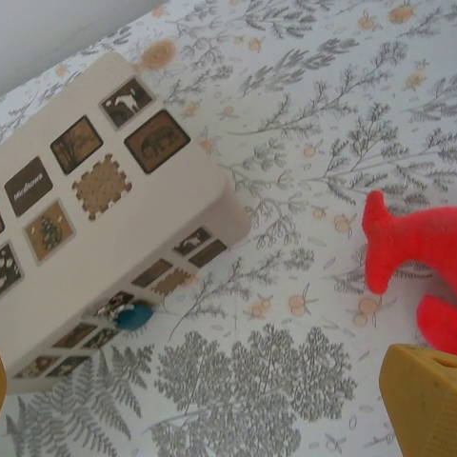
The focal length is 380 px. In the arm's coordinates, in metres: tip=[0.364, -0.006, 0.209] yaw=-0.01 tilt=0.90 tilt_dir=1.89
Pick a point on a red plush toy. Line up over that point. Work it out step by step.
Red plush toy: pixel (448, 238)
Going straight down, the gripper lands at: (298, 371)
Error right in the picture ≈ 0.096 m
Error up in the picture ≈ 0.067 m
Picture right, in the arm's axes = (cos(yaw), sin(yaw)) = (cos(-0.01), sin(-0.01)) = (1.000, -0.010)
Picture up, in the arm's axes = (-sin(yaw), cos(yaw)) = (0.010, 1.000)
Move = error right × picture right + error up × picture up = 0.096 × (1.000, -0.010) + 0.067 × (0.010, 1.000) = (0.097, 0.066) m
New position = tip + move = (0.364, -0.006) + (0.097, 0.066) = (0.461, 0.060) m
Length of the move = √(0.097² + 0.066²) = 0.117 m
Lined up to begin with (within 0.02 m)? 0.117 ≥ 0.02, so no
